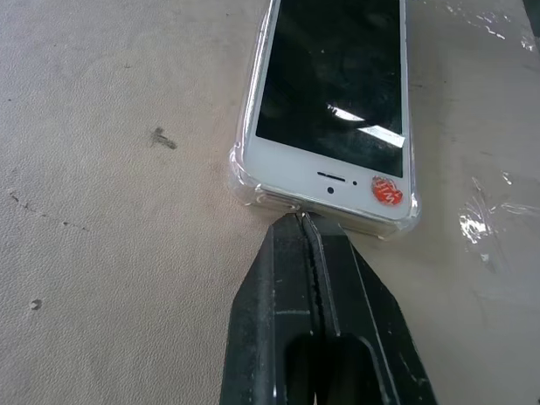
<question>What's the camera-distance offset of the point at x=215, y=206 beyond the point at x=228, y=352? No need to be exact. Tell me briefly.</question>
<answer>The gap is 34mm.</answer>
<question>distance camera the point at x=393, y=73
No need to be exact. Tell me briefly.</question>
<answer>About 130mm.</answer>
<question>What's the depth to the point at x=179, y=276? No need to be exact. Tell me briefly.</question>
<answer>Close to 86mm.</answer>
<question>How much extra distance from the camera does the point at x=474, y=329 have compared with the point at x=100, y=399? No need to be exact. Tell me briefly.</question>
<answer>29mm more distance.</answer>
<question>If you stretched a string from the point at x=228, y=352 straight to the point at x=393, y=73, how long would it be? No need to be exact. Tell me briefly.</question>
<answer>115mm</answer>
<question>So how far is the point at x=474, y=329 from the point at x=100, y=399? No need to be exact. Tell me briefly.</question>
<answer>approx 99mm</answer>
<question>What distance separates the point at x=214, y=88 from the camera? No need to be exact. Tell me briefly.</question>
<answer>116mm, roughly.</answer>
